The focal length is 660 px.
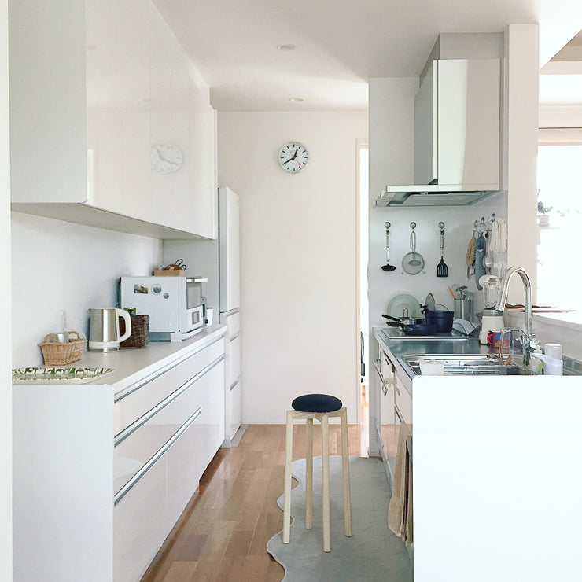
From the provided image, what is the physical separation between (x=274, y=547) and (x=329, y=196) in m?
3.14

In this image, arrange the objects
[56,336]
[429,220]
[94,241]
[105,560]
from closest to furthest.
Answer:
[105,560] < [56,336] < [94,241] < [429,220]

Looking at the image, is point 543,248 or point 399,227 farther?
point 543,248

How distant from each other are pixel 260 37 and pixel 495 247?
1759 mm

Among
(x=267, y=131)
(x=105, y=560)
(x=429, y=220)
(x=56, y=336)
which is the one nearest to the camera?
(x=105, y=560)

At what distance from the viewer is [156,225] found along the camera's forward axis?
326cm

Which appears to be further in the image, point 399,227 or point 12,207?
point 399,227

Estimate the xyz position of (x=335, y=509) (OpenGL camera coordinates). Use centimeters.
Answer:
(23, -115, -347)

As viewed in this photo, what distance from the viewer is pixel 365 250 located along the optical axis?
7535 millimetres

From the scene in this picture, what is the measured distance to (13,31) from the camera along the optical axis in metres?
2.23

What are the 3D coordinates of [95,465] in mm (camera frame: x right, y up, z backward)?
(-639, -570, -2150)

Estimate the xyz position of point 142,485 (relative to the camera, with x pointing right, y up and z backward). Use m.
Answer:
(-0.57, -0.74, -2.51)

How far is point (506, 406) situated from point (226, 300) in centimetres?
311

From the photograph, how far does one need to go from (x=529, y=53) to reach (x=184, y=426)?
268 cm

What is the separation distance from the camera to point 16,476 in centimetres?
214

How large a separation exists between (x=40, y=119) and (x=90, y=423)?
1039 mm

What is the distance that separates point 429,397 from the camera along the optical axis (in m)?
1.86

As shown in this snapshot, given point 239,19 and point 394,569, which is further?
point 239,19

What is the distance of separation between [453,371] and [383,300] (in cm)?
195

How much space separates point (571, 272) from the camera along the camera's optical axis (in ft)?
18.0

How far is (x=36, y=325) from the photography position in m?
2.67

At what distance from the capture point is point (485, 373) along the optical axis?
2592 mm

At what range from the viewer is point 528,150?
353 centimetres
